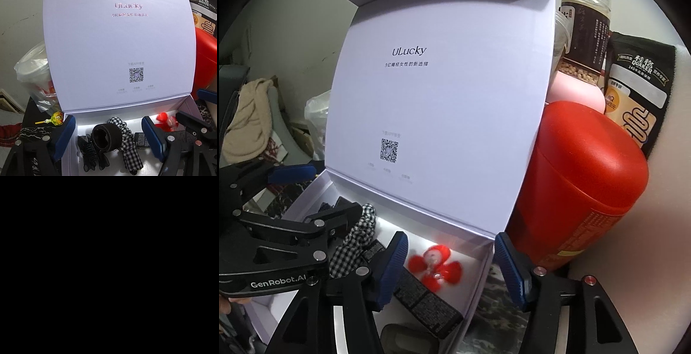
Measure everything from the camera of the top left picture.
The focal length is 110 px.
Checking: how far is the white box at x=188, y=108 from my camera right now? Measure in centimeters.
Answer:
15.7 cm from the camera.
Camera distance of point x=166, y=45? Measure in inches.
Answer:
Roughly 4.6 in.
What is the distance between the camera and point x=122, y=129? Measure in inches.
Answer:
Depth: 6.0 in.
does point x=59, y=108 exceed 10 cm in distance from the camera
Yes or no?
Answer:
yes
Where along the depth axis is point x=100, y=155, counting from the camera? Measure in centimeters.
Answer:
The depth is 13.5 cm.
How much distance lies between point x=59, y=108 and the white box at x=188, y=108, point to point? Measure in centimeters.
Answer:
I get 24.8 cm.
